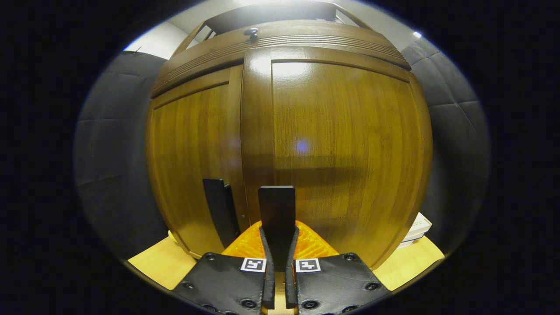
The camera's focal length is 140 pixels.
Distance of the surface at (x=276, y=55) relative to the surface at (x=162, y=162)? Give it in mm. 287
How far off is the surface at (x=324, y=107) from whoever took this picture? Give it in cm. 13.7
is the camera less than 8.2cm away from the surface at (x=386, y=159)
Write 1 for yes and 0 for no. 0
